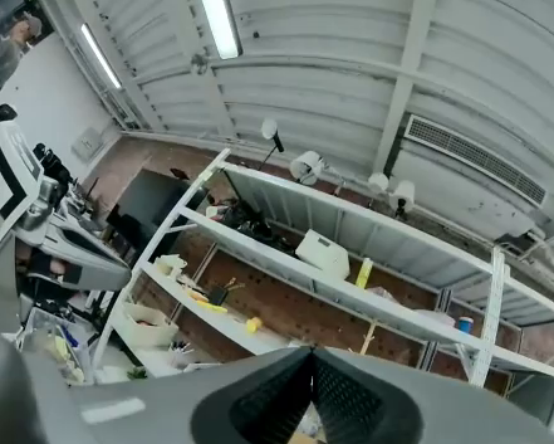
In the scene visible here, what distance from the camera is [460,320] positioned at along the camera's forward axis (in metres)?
0.574

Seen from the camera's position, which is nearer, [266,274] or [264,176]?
[264,176]

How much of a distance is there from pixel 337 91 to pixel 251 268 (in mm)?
1673

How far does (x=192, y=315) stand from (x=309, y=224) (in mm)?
1254

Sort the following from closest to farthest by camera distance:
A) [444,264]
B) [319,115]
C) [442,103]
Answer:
[444,264] → [442,103] → [319,115]

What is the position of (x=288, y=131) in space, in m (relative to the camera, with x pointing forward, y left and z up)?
(2.109, -0.103, 1.029)

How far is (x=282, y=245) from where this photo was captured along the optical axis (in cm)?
99.0

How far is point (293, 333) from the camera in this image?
124.6 cm

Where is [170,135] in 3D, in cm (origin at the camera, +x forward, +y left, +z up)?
(292.1, 174.8, 142.4)

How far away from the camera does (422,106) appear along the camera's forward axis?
108.8 centimetres

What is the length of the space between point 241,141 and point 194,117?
1.108m

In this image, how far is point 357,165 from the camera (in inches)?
75.71

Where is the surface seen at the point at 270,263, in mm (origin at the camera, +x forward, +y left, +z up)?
(1193, 44, -261)

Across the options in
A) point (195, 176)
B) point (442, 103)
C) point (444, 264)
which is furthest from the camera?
point (195, 176)

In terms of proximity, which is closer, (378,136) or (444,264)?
(444,264)

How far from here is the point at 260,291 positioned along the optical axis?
1.476 meters

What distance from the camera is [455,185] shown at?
1.054m

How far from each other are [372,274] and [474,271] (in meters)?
0.745

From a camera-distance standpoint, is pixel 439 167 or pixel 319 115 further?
pixel 319 115

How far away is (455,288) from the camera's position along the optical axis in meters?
0.936

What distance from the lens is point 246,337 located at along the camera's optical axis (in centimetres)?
73.7

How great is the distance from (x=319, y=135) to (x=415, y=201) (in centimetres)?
116.4

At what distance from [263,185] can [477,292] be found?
67.29 inches
